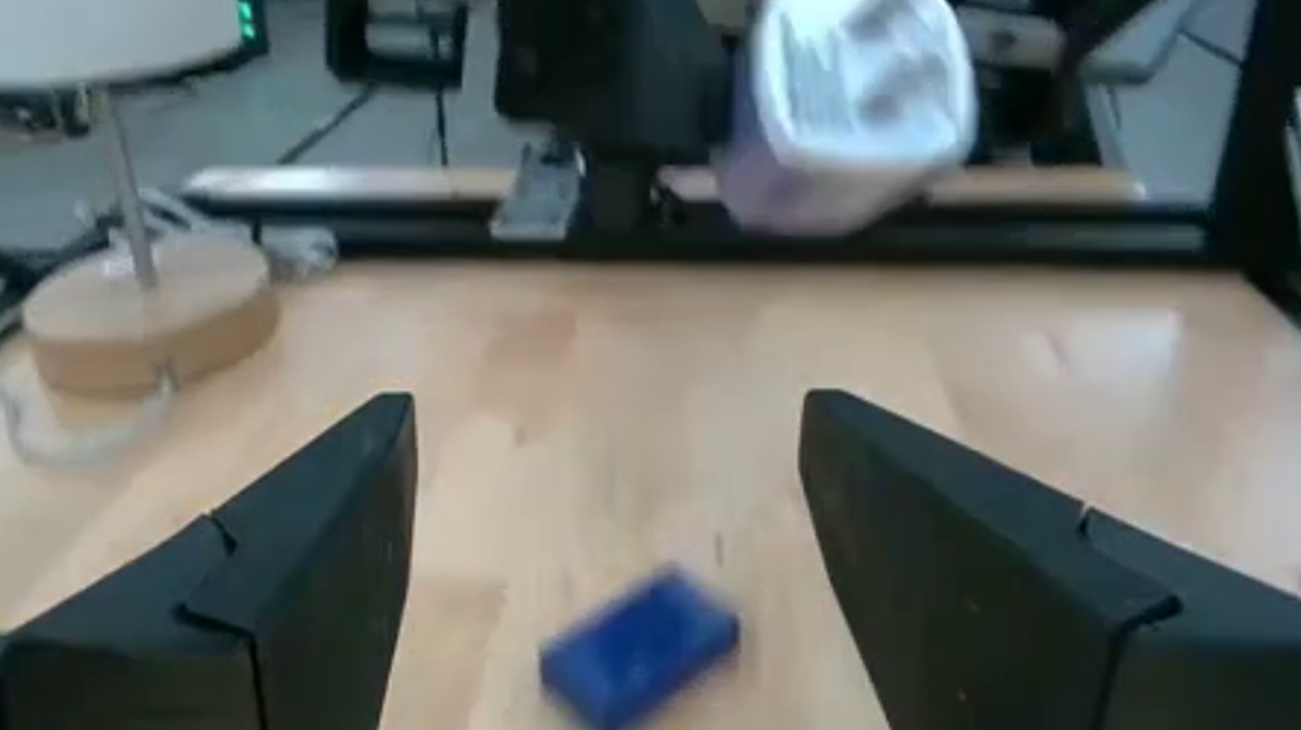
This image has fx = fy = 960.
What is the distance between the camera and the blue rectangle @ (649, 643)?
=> 30.9 cm.
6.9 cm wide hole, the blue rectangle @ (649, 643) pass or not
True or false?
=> True.
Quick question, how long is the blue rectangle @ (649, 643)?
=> 5.9 cm.
